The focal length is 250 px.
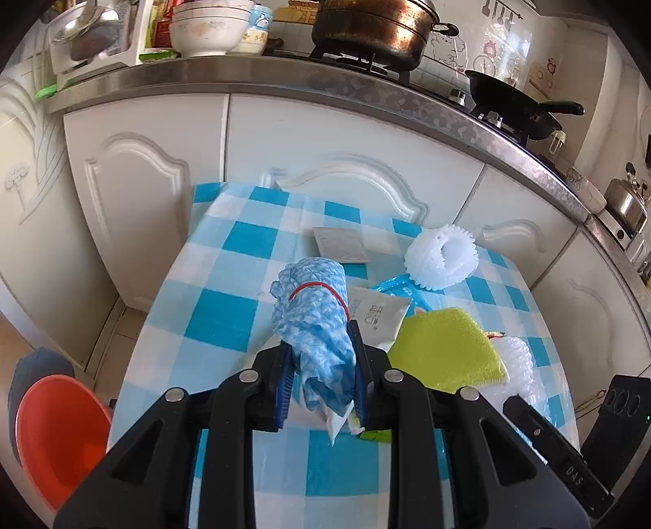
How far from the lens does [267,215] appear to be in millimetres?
325

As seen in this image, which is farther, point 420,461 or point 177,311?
point 177,311

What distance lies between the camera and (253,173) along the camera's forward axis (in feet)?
1.176

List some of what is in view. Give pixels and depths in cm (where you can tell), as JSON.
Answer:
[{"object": "orange bin", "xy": [57, 436]}, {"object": "checked table", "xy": [228, 322], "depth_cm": 20.4}]

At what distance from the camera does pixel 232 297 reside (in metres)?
0.223

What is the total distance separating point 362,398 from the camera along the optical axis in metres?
0.073

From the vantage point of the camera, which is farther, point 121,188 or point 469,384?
point 121,188

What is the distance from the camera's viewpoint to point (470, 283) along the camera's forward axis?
0.336 metres

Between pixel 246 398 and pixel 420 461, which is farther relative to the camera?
pixel 246 398

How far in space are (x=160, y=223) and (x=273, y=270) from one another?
0.322 metres

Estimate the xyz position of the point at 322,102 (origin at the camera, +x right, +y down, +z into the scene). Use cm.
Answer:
(0.1, -21.7, 28.2)

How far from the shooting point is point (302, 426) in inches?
6.20

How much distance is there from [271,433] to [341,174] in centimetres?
34.2

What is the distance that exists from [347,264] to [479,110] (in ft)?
2.038

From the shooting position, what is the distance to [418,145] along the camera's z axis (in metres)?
0.319

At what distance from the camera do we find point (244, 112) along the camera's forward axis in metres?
0.289

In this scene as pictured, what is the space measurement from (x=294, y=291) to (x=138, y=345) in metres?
0.157

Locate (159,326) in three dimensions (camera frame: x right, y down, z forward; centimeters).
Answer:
(-14.2, 5.3, 18.0)
